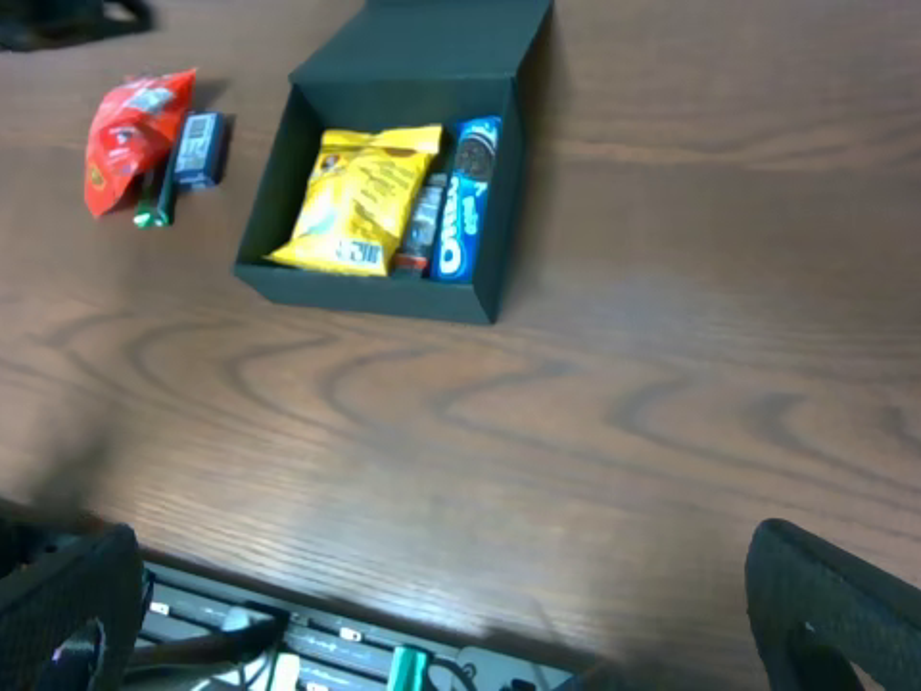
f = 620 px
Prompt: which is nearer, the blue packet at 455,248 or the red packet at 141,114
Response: the blue packet

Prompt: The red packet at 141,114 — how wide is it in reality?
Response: 3.0 in

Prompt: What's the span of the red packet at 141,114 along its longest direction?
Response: 6.1 in

